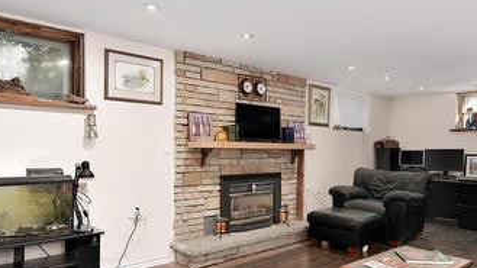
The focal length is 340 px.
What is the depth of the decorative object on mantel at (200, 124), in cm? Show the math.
Edges: (200, 112), (200, 141)
True size ≈ 34.5 cm
Size in pixels = 141 - 112 = 29 px
Depth = focal length · true size / size in pixels = 340 · 34.5 / 29 = 404.5 cm
